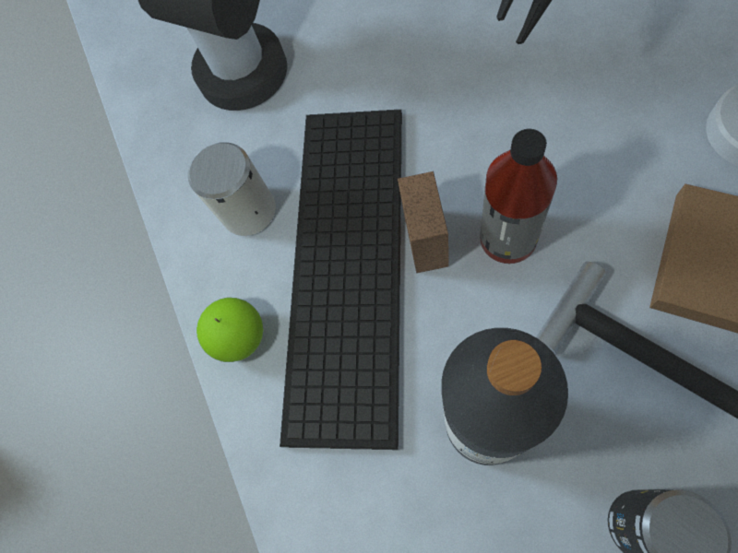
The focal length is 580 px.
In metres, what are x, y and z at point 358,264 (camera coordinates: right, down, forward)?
(-0.013, -0.014, 0.689)

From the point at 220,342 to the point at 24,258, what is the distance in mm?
1141

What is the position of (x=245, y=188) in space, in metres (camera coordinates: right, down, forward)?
(-0.140, -0.100, 0.654)

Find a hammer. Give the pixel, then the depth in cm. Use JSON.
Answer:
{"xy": [628, 340], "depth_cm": 60.8}

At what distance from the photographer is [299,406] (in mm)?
640

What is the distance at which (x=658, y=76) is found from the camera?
0.741 m

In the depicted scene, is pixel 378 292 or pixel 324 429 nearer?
pixel 324 429

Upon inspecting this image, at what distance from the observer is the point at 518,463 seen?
1.983ft

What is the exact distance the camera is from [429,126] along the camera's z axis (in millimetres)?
762

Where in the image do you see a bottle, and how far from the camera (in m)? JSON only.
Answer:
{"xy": [502, 394], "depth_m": 0.348}

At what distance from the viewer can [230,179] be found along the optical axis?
64.5 cm

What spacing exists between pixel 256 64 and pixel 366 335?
41.1cm

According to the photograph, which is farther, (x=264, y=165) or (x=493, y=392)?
(x=264, y=165)

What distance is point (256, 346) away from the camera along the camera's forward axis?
0.657 metres

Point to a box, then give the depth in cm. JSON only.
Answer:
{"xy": [424, 221], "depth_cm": 60.7}

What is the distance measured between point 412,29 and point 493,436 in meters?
0.637

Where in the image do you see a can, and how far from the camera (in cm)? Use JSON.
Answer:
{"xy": [667, 523], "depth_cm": 46.1}

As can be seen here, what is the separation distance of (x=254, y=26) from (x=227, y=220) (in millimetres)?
313

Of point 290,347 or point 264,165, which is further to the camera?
point 264,165

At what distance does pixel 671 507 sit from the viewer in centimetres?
46.4

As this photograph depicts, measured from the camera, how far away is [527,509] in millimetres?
588
